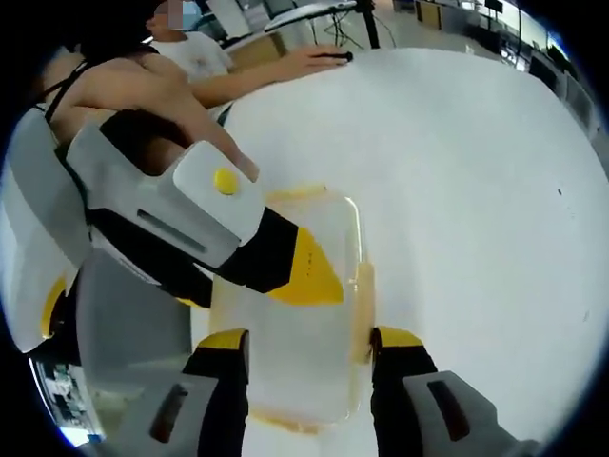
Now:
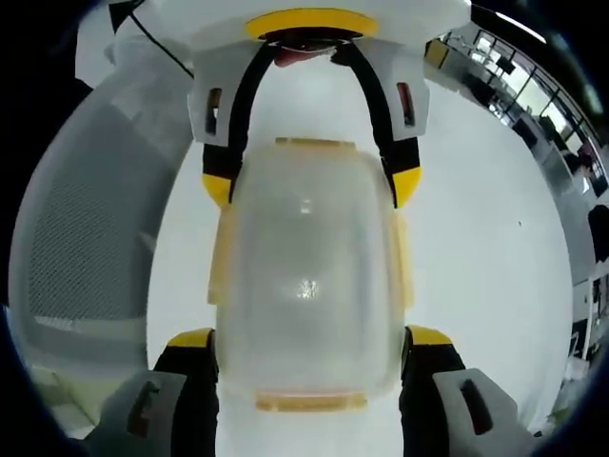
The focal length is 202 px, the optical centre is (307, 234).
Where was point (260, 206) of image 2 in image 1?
hidden
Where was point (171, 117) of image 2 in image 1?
hidden
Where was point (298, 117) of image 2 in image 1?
[286, 148]
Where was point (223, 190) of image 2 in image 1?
hidden
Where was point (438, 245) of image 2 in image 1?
[450, 257]
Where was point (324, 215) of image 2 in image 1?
hidden
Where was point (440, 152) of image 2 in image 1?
[447, 134]
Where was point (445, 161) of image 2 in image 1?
[455, 143]
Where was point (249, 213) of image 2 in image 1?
hidden
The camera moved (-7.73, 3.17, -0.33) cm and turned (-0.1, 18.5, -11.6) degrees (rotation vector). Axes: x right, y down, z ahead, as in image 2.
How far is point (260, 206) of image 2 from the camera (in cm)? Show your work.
Same point in image 1: hidden, so can't triangulate
Depth ≈ 16.1 cm
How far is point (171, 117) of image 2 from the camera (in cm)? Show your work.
Same point in image 1: hidden, so can't triangulate
Depth ≈ 21.7 cm
